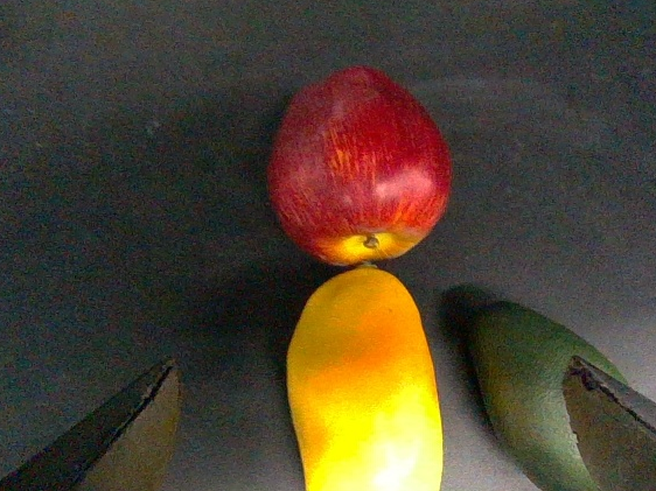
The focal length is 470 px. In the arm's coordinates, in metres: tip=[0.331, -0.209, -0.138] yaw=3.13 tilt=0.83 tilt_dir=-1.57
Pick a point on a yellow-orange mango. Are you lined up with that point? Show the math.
Yellow-orange mango: at (365, 412)
Where the gripper would land, going straight down: (346, 385)
Gap right in the picture ≈ 0.007 m
Gap up in the picture ≈ -0.009 m
Picture right, in the arm's axes = (cos(yaw), sin(yaw)) = (cos(3.13), sin(3.13)) = (-1.000, 0.012)
Picture up, in the arm's axes = (-sin(yaw), cos(yaw)) = (-0.012, -1.000)
Move = gap right * picture right + gap up * picture up = 0.007 * (-1.000, 0.012) + (-0.009) * (-0.012, -1.000) = (-0.007, 0.009) m
Goal = tip + move = (0.331, -0.209) + (-0.007, 0.009) = (0.324, -0.200) m
Length of the move = sqrt((-0.007)^2 + 0.009^2) = 0.011 m
Lined up (within 0.02 m)? 0.011 < 0.02, so yes
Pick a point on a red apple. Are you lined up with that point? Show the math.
Red apple: at (358, 166)
Where the gripper would land, going straight down: (346, 385)
Gap right in the picture ≈ 0.003 m
Gap up in the picture ≈ 0.076 m
Picture right, in the arm's axes = (cos(yaw), sin(yaw)) = (cos(3.13), sin(3.13)) = (-1.000, 0.012)
Picture up, in the arm's axes = (-sin(yaw), cos(yaw)) = (-0.012, -1.000)
Move = gap right * picture right + gap up * picture up = 0.003 * (-1.000, 0.012) + 0.076 * (-0.012, -1.000) = (-0.004, -0.076) m
Goal = tip + move = (0.331, -0.209) + (-0.004, -0.076) = (0.327, -0.285) m
Length of the move = sqrt((-0.004)^2 + (-0.076)^2) = 0.076 m
Lined up (within 0.02 m)? 0.076 >= 0.02, so no
